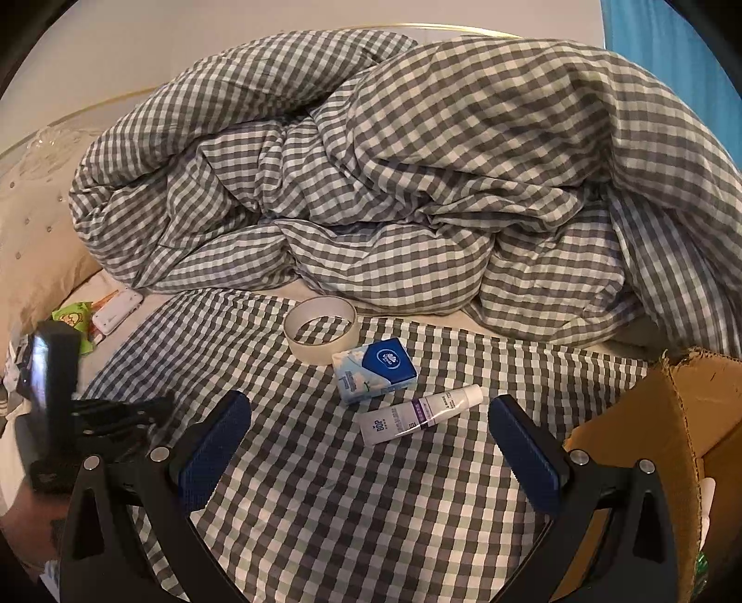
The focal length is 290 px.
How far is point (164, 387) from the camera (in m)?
0.269
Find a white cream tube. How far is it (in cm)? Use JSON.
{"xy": [387, 424], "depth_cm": 24.2}
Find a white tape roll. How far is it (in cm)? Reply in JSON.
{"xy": [307, 311], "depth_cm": 34.0}
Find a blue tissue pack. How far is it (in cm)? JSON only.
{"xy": [374, 369], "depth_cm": 26.7}
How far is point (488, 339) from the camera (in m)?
0.299
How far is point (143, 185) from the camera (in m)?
0.291
